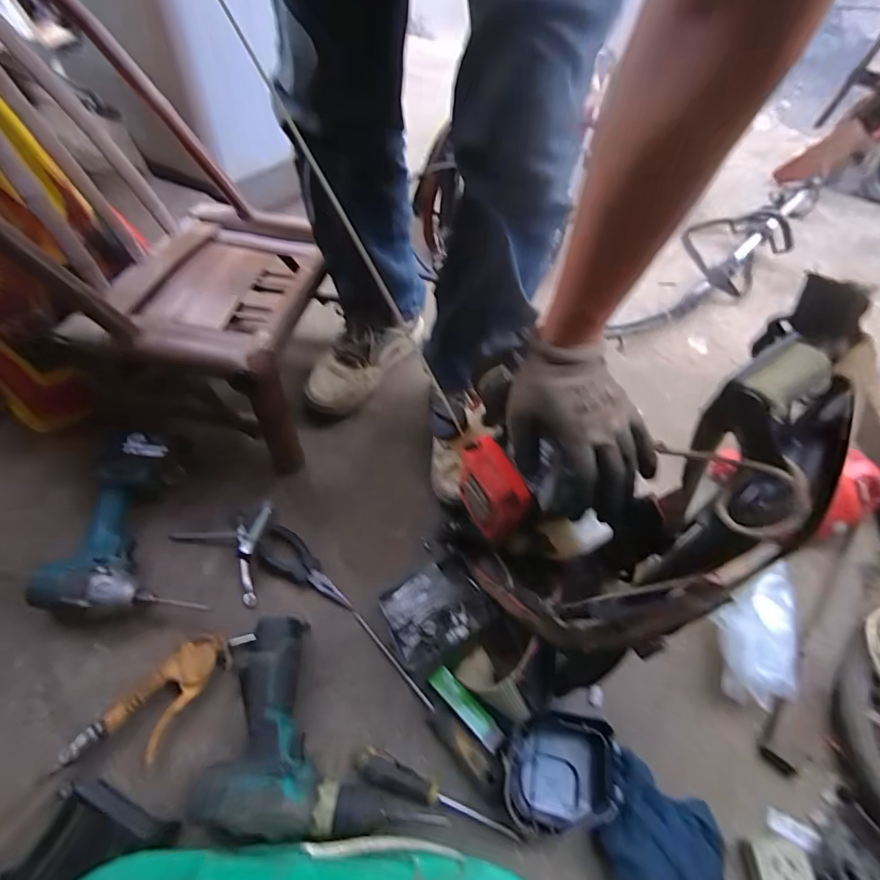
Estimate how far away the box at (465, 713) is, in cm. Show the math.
Edge pixels: (435, 672), (501, 745)
Physical size: about 11.6 cm
Size in pixels = sqrt((501 - 435)^2 + (745 - 672)^2) = 98 px
Focal length: about 450 px
Distance from the camera = focal length * physical size / size in pixels = 450 * 11.6 / 98 = 53.3 cm
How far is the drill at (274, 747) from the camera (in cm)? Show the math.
Edge pixels: (285, 617), (285, 842)
Physical size: about 25.1 cm
Size in pixels = 842 - 617 = 225 px
Distance from the camera = focal length * physical size / size in pixels = 450 * 25.1 / 225 = 50.2 cm
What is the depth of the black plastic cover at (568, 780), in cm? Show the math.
Edge pixels: (557, 710), (557, 834)
Physical size: about 13.6 cm
Size in pixels = 834 - 710 = 124 px
Distance from the camera = focal length * physical size / size in pixels = 450 * 13.6 / 124 = 49.4 cm
